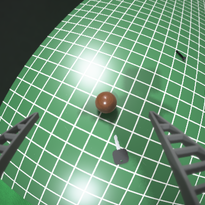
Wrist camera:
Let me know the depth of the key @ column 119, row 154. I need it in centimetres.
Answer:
23.8 cm.
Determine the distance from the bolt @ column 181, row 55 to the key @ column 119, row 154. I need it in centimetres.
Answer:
27.6 cm.
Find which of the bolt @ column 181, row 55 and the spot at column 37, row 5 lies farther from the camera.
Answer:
The spot at column 37, row 5.
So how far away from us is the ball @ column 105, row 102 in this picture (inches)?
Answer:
9.2 in.
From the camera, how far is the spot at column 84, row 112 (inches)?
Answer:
10.6 in.
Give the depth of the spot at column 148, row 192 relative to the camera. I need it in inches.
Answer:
8.4 in.
